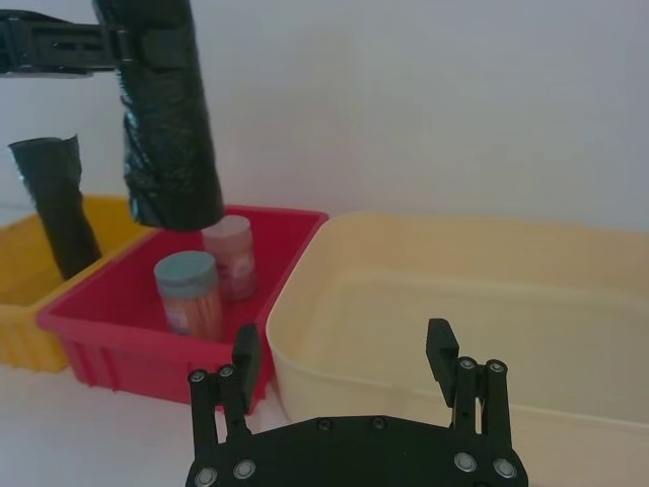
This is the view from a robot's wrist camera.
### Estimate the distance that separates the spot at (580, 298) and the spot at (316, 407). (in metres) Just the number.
0.327

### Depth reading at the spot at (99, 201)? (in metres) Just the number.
0.525

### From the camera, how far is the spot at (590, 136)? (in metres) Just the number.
0.443

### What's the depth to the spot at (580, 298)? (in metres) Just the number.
0.419

